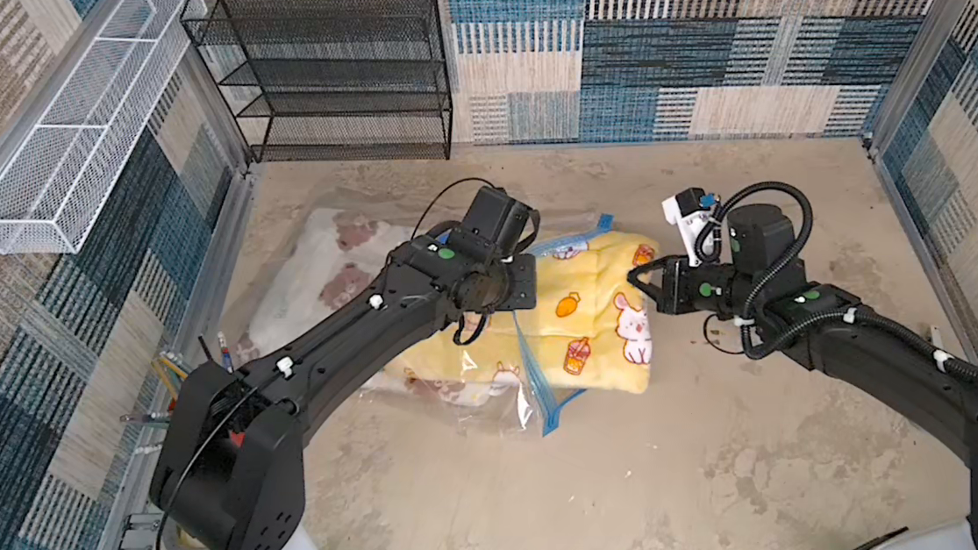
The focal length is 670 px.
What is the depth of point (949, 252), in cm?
107.2
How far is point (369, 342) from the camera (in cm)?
52.5
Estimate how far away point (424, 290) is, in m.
0.58
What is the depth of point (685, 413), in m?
0.91
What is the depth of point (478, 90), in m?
1.17
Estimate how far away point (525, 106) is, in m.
1.20
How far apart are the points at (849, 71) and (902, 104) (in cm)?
12.7
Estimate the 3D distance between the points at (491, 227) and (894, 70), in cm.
86.2
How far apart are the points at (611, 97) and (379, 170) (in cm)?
43.8
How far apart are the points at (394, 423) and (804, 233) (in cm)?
58.3
